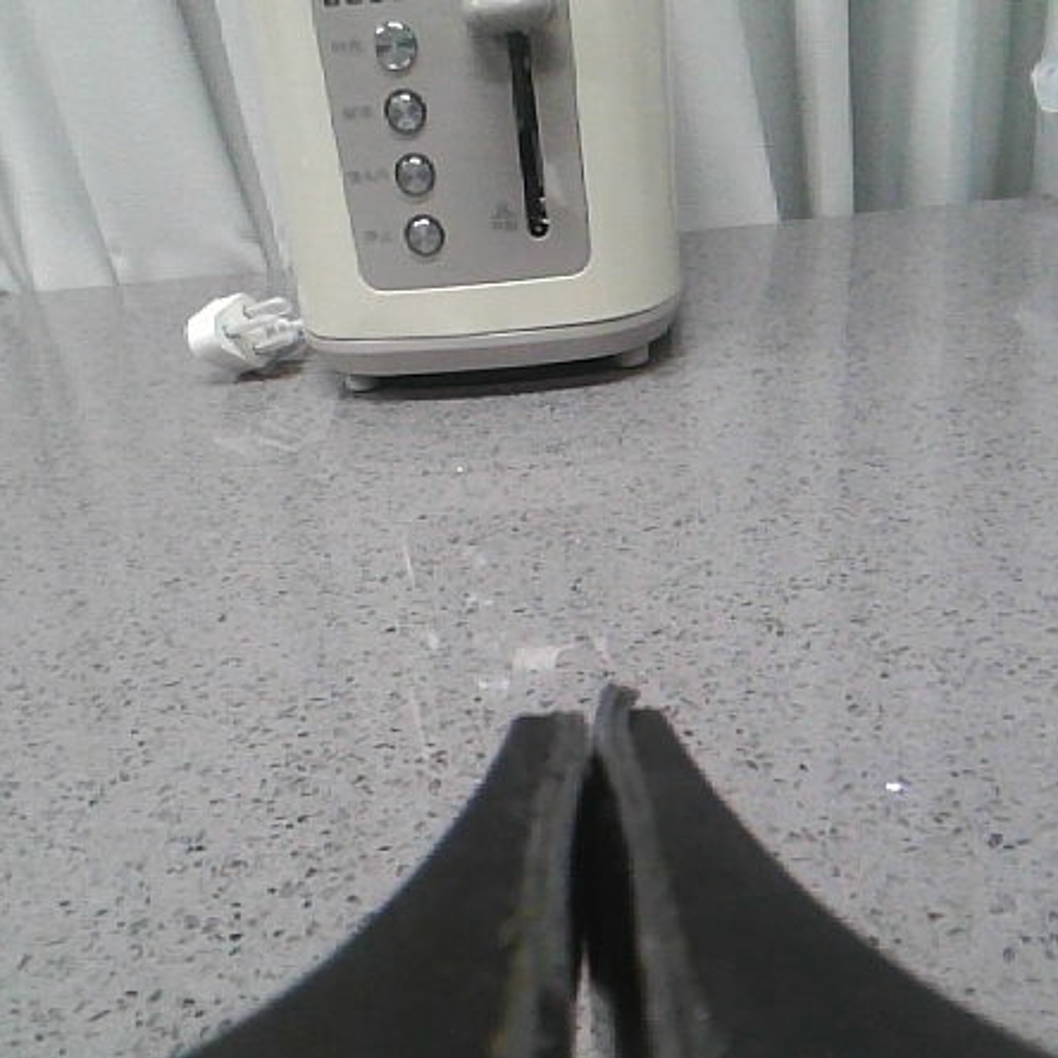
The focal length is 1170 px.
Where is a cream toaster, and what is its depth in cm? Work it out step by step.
Position in the image: (475, 160)
Edges: (281, 193), (671, 168)
Apparent span = √((671 - 281)² + (193 - 168)²) = 391 px
Real span ≈ 14.0 cm
Distance = focal length · real span / apparent span = 1170 · 14.0 / 391 = 41.9 cm
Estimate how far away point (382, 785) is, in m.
0.240
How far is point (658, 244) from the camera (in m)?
0.432
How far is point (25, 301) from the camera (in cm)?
66.1
